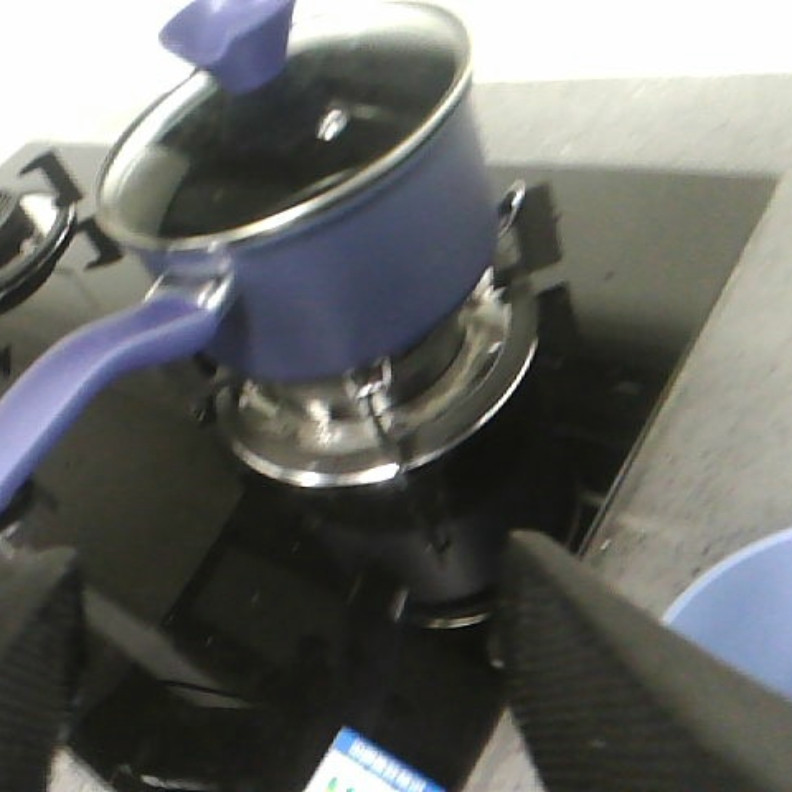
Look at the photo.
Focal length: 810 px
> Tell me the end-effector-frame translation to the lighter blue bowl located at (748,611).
Approximately 13.6 cm to the right, 8.0 cm down and 10.3 cm forward.
